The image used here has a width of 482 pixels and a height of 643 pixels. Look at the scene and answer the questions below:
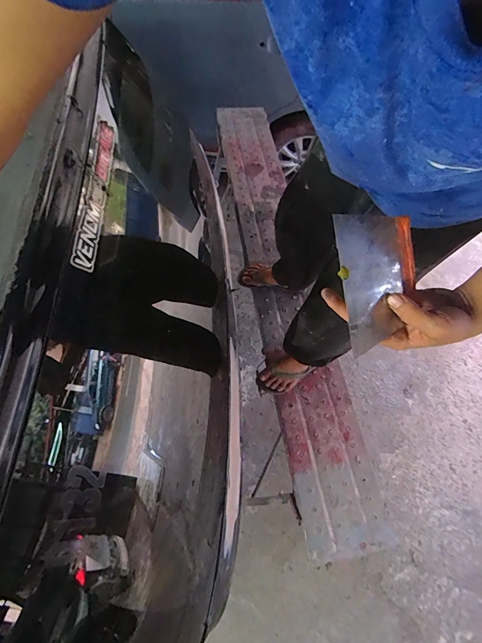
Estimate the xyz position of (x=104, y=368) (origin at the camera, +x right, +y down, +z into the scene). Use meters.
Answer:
(-0.402, 0.138, 0.998)

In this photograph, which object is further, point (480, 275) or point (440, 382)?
point (440, 382)

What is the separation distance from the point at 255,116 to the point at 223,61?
15.49 inches

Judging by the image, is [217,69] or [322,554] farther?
[217,69]

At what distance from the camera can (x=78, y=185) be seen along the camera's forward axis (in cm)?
47.8

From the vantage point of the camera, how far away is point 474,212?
44.3 centimetres

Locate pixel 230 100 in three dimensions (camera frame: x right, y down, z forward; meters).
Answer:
(-0.058, -1.293, 1.970)

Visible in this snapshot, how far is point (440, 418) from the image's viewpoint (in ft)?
6.902

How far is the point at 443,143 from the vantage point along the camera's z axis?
24.2cm

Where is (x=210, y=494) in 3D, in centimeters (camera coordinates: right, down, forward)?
(-7.0, 40.6, 80.1)

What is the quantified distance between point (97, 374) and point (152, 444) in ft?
0.863

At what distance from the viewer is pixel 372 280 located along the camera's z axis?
35.8 centimetres

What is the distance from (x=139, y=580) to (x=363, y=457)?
0.715 meters

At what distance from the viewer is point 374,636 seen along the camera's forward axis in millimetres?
1644

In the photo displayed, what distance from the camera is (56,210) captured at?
17.04 inches

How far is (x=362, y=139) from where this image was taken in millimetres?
293

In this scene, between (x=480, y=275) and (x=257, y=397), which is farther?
(x=257, y=397)

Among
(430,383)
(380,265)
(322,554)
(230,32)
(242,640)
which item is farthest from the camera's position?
(430,383)

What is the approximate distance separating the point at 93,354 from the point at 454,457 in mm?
2137

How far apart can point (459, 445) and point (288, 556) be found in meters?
1.215

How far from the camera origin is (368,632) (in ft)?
5.405

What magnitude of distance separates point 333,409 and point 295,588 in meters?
1.180

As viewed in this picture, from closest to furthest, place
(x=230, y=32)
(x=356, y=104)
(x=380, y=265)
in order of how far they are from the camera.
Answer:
1. (x=356, y=104)
2. (x=380, y=265)
3. (x=230, y=32)
